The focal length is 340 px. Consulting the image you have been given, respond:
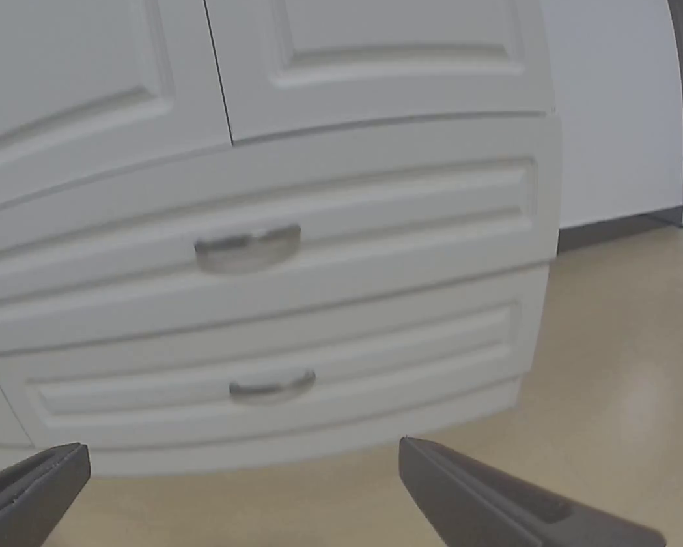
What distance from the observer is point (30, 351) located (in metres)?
0.302

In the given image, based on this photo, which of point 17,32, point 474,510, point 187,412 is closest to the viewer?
point 474,510

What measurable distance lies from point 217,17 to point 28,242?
0.312 metres

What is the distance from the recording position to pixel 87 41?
0.744ft

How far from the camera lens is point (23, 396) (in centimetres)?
31.7

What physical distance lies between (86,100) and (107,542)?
557 millimetres

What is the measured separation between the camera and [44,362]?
1.025ft

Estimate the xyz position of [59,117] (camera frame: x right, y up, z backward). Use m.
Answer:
(-0.271, 0.165, -0.241)

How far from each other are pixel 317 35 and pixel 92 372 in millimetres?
467

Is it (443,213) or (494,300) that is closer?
(443,213)

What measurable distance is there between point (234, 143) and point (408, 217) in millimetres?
197

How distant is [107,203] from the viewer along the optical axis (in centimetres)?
28.0

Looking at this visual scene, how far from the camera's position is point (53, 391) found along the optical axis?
0.328 m

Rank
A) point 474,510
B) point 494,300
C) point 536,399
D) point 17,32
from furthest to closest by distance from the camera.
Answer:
point 536,399 → point 494,300 → point 17,32 → point 474,510

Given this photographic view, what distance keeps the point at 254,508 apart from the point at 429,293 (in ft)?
1.197

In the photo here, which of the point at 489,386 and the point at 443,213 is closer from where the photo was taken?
the point at 443,213

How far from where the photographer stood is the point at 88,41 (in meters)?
0.227

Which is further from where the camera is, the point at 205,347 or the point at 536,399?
the point at 536,399

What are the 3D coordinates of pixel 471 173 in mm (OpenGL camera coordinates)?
(149, 109, -378)

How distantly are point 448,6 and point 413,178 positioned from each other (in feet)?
0.648

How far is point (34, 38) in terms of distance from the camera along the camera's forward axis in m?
0.203

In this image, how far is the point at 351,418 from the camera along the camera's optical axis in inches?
18.08

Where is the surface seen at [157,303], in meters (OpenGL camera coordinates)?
(-0.197, -0.033, -0.329)
